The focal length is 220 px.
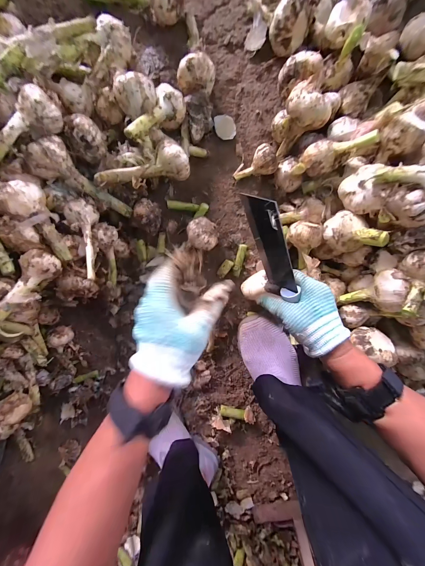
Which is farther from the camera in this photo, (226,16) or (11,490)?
(11,490)

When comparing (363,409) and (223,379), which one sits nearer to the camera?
(363,409)

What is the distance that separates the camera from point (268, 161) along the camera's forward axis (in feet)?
1.135

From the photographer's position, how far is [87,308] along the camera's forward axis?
0.416 meters

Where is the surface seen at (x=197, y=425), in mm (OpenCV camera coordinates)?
(-32, 301, 458)

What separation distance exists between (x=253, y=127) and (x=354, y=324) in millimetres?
373

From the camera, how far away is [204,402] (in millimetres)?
446

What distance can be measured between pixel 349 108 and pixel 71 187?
1.447ft

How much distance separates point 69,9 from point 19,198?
0.339 meters

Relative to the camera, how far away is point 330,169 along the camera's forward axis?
0.321m

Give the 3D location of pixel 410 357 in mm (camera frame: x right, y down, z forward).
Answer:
(308, 116, 338)

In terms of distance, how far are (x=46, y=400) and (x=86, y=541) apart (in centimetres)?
36.1

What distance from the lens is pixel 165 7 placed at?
1.037 feet

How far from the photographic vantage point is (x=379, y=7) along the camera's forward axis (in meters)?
0.319

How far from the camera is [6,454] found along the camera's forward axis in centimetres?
44.7

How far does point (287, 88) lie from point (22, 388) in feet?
2.174

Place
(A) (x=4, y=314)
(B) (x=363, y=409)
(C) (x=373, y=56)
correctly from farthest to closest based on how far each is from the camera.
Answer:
(C) (x=373, y=56), (A) (x=4, y=314), (B) (x=363, y=409)

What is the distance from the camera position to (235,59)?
1.198 ft

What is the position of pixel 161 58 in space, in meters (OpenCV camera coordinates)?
(-0.084, -0.370, 0.358)

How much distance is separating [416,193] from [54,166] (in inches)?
17.67

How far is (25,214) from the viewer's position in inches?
10.97

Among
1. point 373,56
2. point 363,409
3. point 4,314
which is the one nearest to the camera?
point 363,409

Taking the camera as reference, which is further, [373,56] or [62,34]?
[373,56]
